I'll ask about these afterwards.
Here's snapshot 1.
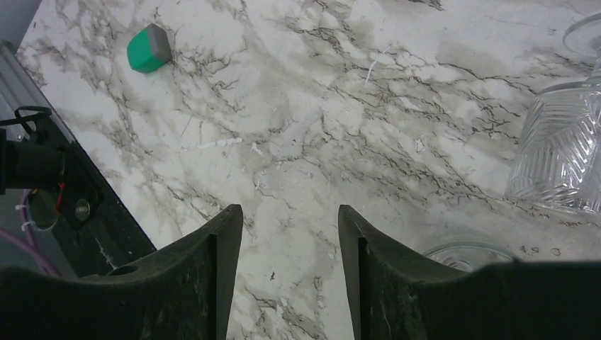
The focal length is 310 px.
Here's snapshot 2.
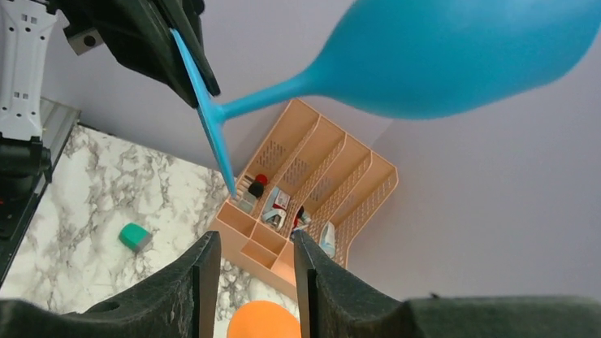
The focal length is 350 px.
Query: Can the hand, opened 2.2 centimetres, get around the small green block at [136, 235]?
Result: No.
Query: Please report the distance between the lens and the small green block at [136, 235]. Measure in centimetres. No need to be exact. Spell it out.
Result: Sixty-seven centimetres.
